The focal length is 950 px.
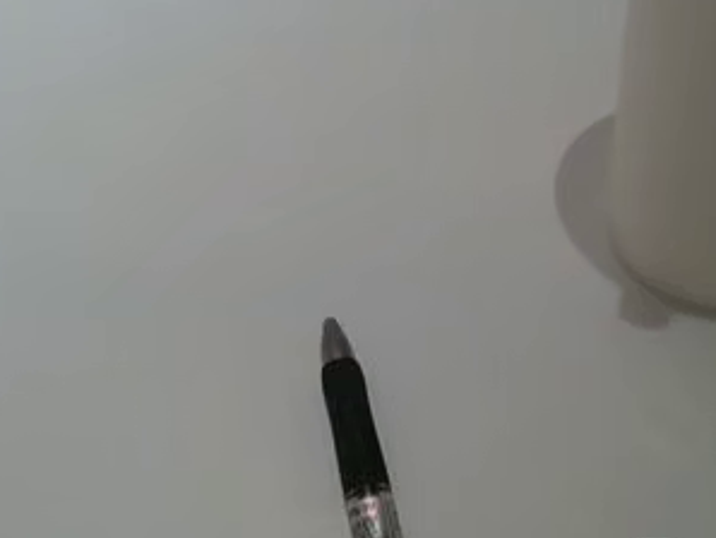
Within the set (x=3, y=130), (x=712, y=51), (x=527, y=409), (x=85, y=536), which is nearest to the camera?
(x=712, y=51)

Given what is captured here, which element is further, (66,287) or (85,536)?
(66,287)

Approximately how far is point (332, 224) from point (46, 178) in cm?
9.0

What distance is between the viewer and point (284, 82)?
32.4 centimetres

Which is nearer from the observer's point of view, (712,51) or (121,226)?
(712,51)

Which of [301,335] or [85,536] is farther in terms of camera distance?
[301,335]

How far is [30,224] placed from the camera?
0.284m

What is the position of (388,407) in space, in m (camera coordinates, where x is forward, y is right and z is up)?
(0.248, 0.008, -0.036)

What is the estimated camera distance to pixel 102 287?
269mm

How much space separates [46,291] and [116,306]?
2.1 centimetres

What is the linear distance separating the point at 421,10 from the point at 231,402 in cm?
17.1

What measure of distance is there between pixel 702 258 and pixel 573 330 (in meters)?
0.040

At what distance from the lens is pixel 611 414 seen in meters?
0.249

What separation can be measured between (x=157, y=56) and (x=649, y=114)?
176 millimetres

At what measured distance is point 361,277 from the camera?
0.893ft

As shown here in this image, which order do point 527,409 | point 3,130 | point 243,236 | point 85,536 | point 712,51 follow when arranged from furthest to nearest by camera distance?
1. point 3,130
2. point 243,236
3. point 527,409
4. point 85,536
5. point 712,51

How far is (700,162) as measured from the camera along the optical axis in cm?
22.8

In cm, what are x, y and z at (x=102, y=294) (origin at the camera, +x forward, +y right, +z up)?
(26.7, -7.1, -0.7)

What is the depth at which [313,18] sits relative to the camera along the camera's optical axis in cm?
34.5

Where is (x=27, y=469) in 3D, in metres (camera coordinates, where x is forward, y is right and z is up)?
(0.237, -0.081, -0.050)

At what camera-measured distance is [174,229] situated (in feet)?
0.926

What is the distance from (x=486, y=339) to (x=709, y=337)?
65mm

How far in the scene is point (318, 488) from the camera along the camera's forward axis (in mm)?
240
